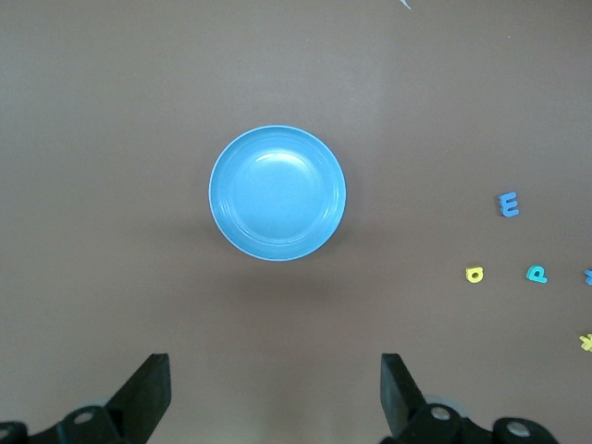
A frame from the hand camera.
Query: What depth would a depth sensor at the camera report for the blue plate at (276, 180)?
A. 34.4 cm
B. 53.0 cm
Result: B.
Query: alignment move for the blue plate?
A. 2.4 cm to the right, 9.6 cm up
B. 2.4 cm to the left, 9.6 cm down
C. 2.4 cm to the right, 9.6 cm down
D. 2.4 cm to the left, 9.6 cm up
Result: D.
